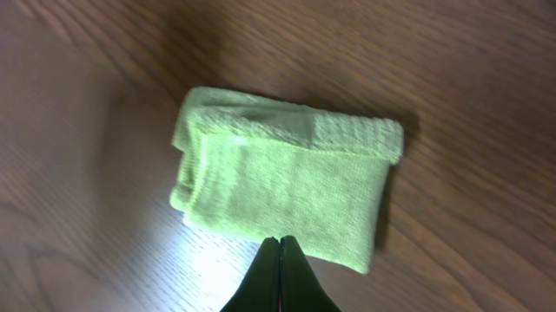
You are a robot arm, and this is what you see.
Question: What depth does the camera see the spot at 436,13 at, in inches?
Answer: 7.9

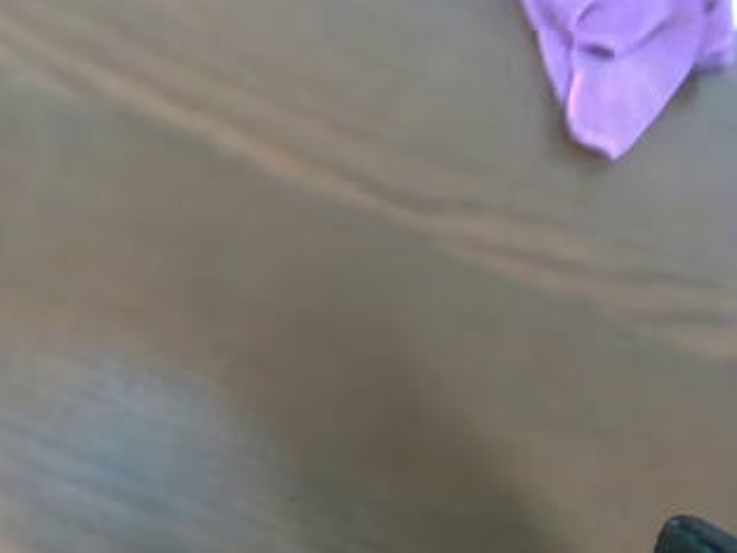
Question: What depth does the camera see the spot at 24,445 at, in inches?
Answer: 7.9

